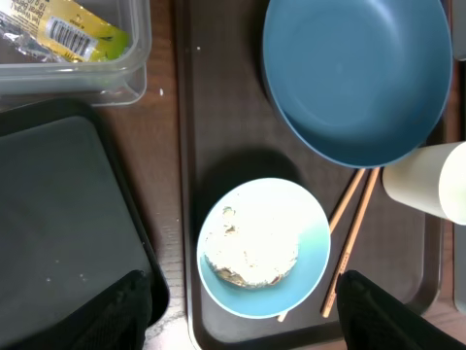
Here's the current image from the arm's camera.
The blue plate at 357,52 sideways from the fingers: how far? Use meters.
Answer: 0.121 right
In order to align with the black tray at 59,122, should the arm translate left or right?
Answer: left
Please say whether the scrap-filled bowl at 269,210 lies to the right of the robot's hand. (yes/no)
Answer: Yes
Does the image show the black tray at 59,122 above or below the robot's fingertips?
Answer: Above
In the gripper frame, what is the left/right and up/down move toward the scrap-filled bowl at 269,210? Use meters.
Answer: 0.026 right and 0.088 down
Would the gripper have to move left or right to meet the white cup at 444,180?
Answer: right
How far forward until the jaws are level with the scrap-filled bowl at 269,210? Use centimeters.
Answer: 18.2
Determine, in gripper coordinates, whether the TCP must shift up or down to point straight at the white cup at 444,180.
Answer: down
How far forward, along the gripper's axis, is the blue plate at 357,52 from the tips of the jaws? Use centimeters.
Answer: 28.3
